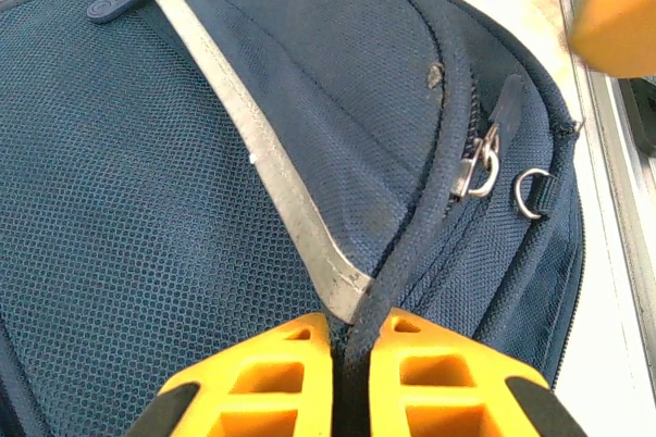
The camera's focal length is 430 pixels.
> When the large navy-blue fabric backpack near (259,133) is moved to the grey trim strip near (339,284), is the motion up or down in the image? Answer in JSON.
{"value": "down"}
> Picture the gripper moving 6 centimeters forward the way it points: would its fingertips end up short of the large navy-blue fabric backpack near (259,133)? Answer in JSON.
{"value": false}
> quick depth q: does the grey trim strip near (339,284) need to go farther from the cam or closer to the cam to get to the large navy-blue fabric backpack near (259,133)? Answer in JSON.
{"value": "farther"}
> which side of the image does the large navy-blue fabric backpack near (259,133) need to move toward to line up with the gripper? Answer in JSON.
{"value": "right"}
